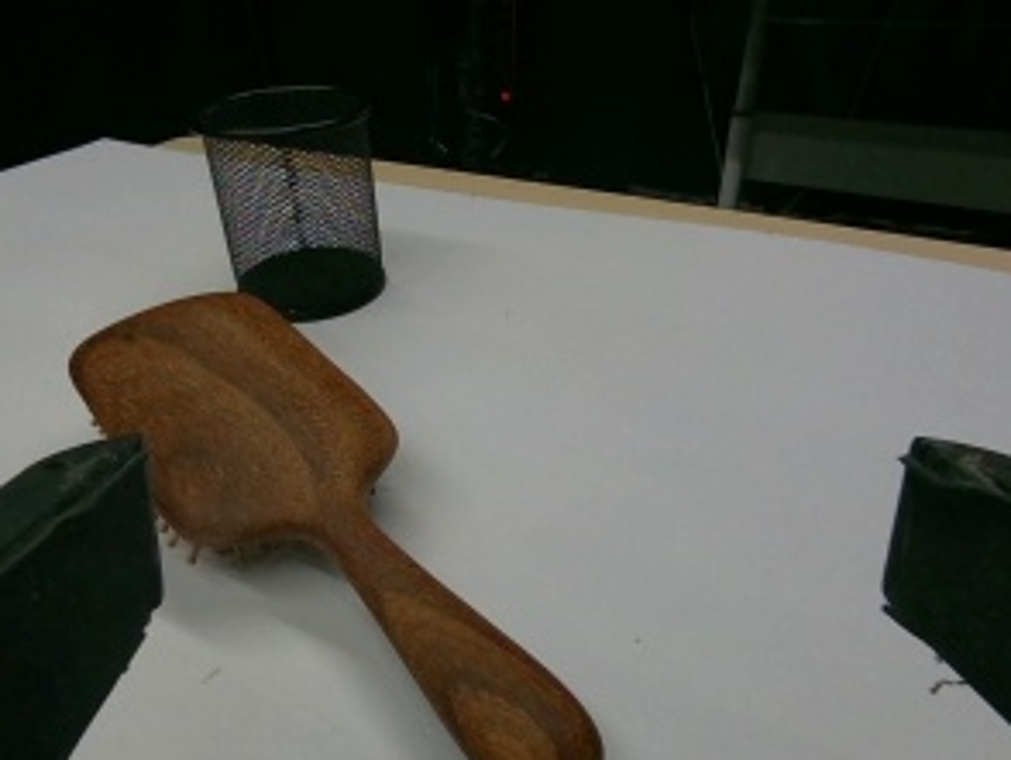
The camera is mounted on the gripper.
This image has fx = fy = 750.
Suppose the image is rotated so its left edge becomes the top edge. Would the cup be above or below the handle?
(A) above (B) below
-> (A)
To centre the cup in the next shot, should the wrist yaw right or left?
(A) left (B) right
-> (A)
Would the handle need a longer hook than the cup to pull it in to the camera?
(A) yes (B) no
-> (B)
